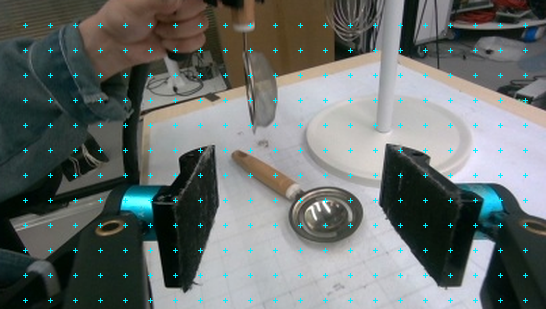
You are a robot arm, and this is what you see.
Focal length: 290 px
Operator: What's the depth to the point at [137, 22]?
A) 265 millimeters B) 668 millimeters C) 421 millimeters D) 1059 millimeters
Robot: A
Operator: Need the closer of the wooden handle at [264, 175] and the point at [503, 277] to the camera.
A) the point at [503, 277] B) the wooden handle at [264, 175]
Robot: A
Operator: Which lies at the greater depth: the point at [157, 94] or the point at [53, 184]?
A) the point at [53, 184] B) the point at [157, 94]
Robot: B
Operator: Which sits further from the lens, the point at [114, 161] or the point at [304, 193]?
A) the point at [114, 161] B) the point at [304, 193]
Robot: A
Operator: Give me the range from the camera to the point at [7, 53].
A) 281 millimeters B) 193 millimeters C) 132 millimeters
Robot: A
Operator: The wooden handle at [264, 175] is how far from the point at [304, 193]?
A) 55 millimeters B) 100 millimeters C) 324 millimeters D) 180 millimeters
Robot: A
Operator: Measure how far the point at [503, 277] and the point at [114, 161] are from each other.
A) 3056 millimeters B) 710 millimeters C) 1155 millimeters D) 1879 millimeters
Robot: D
